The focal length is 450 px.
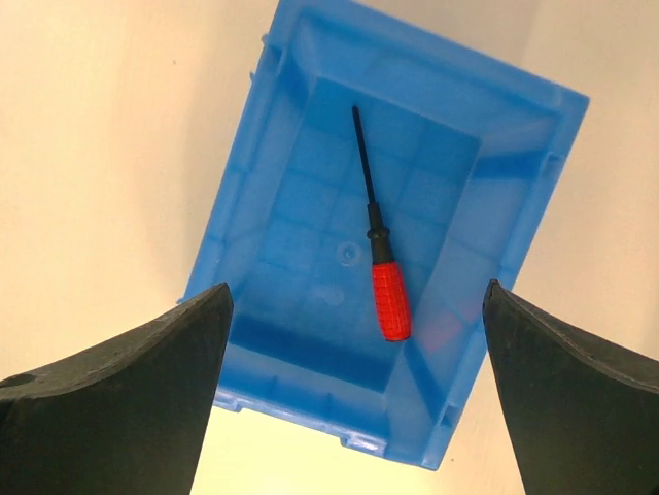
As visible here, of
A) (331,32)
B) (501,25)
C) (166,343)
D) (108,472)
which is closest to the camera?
(108,472)

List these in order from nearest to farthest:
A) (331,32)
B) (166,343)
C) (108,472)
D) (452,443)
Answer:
(108,472) → (166,343) → (331,32) → (452,443)

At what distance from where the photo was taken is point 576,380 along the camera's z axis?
0.272 ft

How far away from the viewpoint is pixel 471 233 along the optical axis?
0.271 meters

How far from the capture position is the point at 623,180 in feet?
1.028

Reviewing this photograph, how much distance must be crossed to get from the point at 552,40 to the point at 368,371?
0.275 meters

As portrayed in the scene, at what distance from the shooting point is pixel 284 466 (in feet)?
1.144

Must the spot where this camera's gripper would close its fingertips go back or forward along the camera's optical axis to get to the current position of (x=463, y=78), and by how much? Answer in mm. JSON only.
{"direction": "forward", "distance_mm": 62}

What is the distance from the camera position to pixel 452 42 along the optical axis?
0.202 m

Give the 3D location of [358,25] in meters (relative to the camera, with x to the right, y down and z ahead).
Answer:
(0.014, -0.102, 0.202)

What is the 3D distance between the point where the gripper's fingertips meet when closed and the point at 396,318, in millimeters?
171

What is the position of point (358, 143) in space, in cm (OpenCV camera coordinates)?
(2.1, -7.3, 31.2)

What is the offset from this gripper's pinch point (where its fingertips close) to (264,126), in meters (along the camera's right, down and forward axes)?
(-0.040, -0.074, 0.064)

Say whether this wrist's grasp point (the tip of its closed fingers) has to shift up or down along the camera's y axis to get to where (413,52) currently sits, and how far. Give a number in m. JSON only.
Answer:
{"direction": "up", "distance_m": 0.108}

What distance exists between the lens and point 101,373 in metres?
0.082

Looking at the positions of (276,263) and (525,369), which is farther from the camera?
(276,263)

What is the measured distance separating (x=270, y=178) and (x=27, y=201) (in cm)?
18.5

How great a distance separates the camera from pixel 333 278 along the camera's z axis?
329 millimetres

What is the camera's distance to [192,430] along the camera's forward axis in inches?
4.64

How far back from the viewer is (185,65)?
0.312 meters

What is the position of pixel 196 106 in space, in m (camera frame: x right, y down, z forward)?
(-0.092, -0.098, 0.315)

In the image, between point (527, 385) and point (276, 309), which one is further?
point (276, 309)

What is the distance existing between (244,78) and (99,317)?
20.2 cm

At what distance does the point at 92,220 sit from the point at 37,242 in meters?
0.043

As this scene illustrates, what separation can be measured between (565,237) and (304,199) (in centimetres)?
19.7

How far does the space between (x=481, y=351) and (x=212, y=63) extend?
25.5 cm
